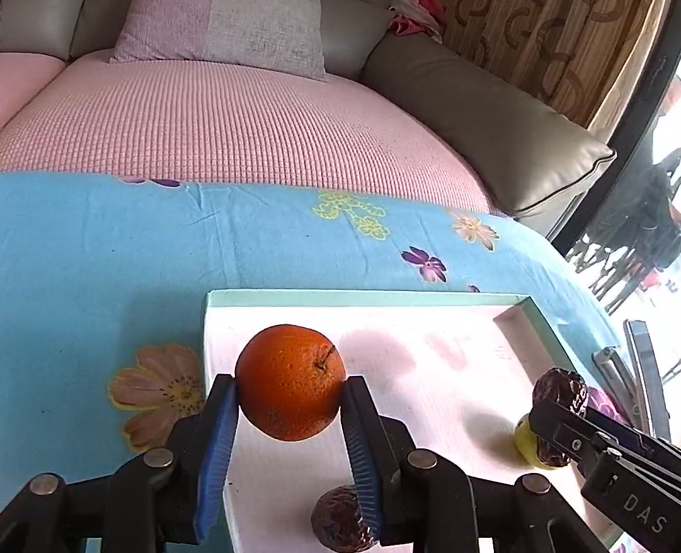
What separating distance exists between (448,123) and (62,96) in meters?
0.653

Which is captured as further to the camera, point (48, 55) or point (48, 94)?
point (48, 55)

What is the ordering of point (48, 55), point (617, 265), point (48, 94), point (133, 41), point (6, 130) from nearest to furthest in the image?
point (6, 130) < point (48, 94) < point (133, 41) < point (48, 55) < point (617, 265)

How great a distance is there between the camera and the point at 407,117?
67.8 cm

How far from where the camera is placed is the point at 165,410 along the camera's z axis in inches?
6.96

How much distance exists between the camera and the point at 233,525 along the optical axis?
5.69 inches

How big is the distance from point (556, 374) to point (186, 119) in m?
0.436

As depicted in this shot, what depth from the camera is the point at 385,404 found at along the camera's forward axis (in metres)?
0.228

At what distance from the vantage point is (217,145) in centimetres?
38.9

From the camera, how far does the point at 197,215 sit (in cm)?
29.0

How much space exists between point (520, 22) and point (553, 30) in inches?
6.55

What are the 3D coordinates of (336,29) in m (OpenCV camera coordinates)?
(0.009, -0.593, 0.795)

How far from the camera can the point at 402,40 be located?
0.871m

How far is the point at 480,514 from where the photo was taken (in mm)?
65

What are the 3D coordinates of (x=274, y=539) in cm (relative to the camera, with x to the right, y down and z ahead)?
(-2.6, 12.2, 14.7)

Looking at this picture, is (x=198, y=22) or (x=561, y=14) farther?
(x=561, y=14)

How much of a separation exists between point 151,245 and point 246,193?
0.114 m

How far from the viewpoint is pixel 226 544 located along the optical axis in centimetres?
13.9

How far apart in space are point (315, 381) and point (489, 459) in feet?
0.589

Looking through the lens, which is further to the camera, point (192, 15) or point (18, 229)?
point (192, 15)

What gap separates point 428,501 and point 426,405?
184 mm

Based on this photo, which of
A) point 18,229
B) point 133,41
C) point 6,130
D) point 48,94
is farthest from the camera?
point 133,41

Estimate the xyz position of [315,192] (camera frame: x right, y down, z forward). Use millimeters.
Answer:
(-23, -84, 380)
